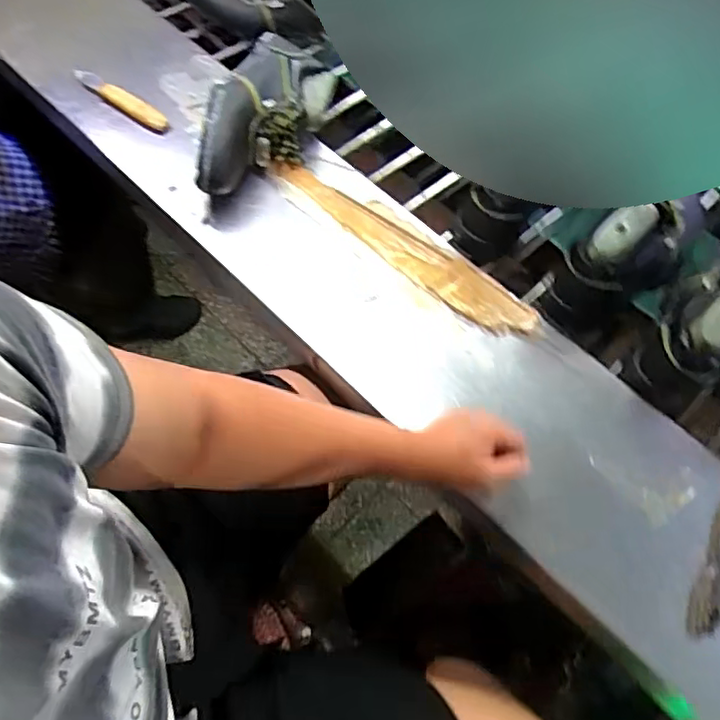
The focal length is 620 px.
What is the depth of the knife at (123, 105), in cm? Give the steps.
Edges: (74, 71), (169, 129)
Physical size across the line of sight ≈ 15.5 cm
Size in pixels = sqrt((169 - 74)^2 + (129 - 71)^2) = 111 px
Distance from the camera = focal length * physical size / size in pixels = 620 * 15.5 / 111 = 86.6 cm
